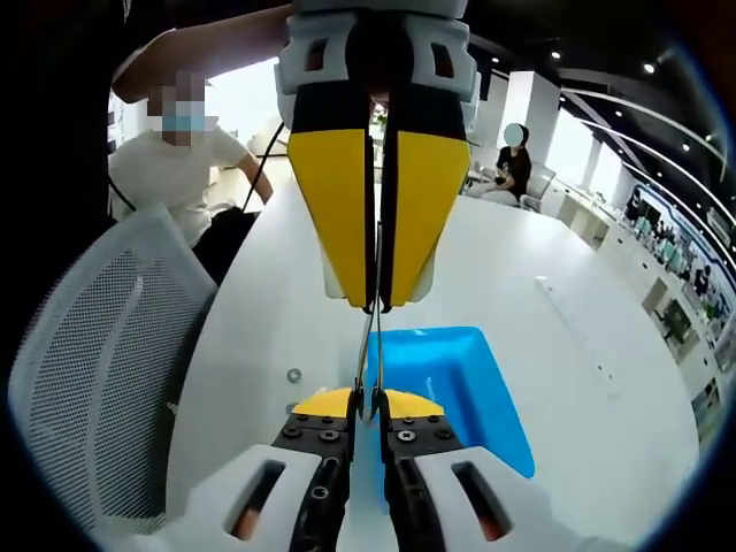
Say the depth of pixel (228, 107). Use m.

approximately 2.74 m

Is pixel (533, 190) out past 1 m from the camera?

yes

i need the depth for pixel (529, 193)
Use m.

approximately 1.88 m

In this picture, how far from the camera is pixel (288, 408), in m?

approximately 0.20 m

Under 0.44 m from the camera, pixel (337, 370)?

yes

